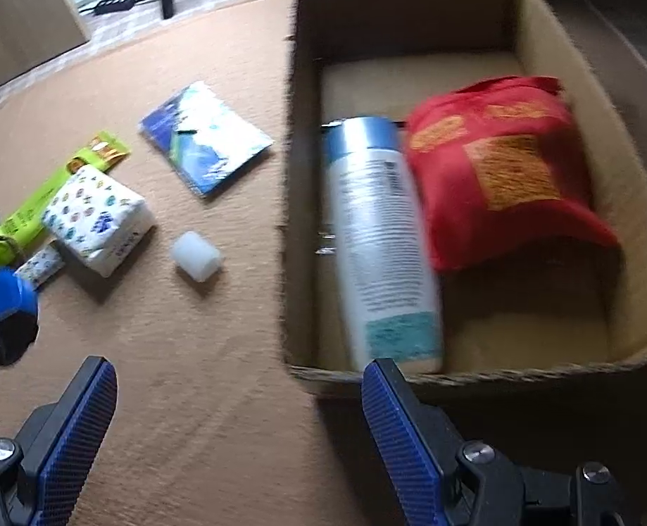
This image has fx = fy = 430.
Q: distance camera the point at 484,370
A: roughly 20.8 centimetres
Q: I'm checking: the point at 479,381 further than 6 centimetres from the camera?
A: yes
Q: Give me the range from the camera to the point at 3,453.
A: roughly 6.0 centimetres
